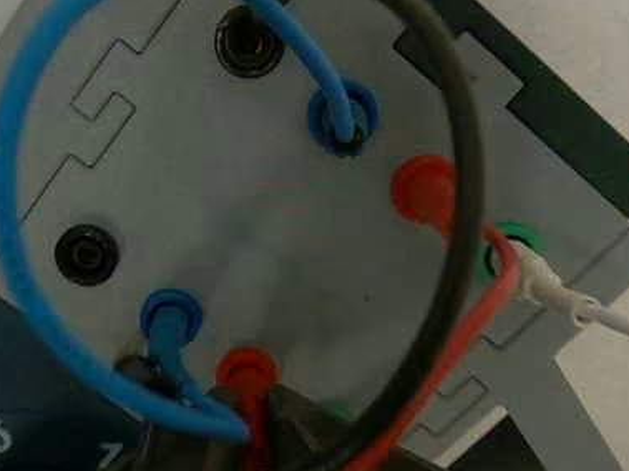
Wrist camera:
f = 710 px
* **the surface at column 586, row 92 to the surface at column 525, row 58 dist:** 0.102 m
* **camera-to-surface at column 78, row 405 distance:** 0.160 m
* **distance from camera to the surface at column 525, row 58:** 0.144 m
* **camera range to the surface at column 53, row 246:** 0.148 m
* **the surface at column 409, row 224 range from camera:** 0.152 m
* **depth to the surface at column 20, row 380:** 0.157 m
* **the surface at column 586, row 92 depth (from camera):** 0.236 m
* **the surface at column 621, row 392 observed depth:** 0.267 m
